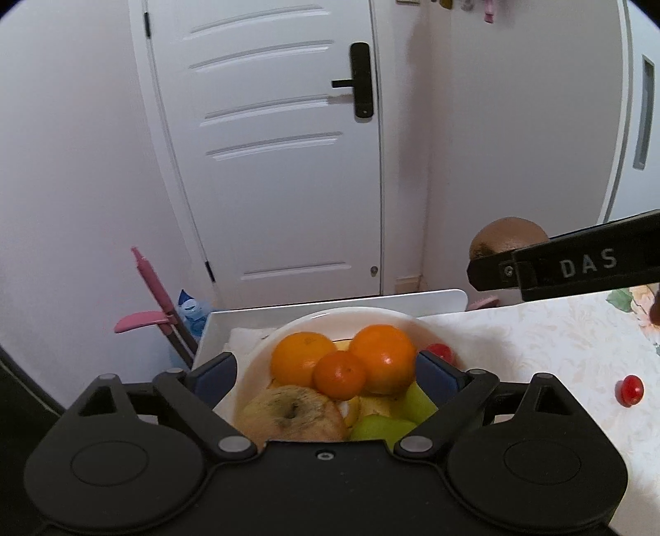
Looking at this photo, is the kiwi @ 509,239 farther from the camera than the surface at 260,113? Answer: No.
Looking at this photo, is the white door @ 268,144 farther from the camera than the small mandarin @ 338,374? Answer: Yes.
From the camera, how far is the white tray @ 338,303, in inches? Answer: Roughly 11.9 inches.
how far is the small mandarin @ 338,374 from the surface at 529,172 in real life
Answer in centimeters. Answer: It comes to 57.6 centimeters.
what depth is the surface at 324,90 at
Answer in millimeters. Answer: Its depth is about 881 millimeters.
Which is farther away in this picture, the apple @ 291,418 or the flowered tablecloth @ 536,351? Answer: That's the flowered tablecloth.
